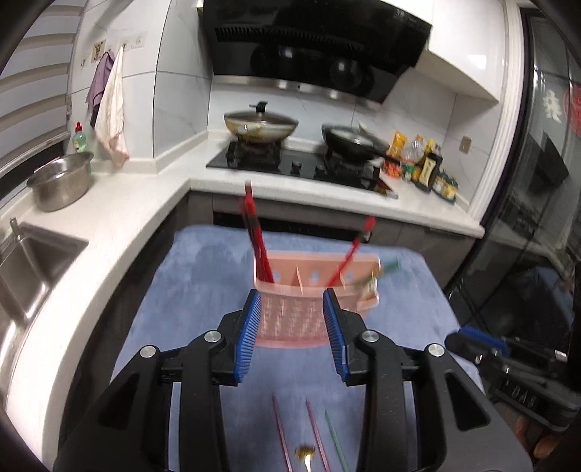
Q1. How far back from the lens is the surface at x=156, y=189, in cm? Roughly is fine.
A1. 56

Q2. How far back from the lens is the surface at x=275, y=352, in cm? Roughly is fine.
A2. 33

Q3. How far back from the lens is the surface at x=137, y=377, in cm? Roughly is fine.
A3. 5

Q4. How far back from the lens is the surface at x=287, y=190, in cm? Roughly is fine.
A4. 70

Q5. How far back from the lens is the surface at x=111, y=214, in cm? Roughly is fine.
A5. 43

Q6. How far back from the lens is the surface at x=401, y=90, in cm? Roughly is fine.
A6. 97

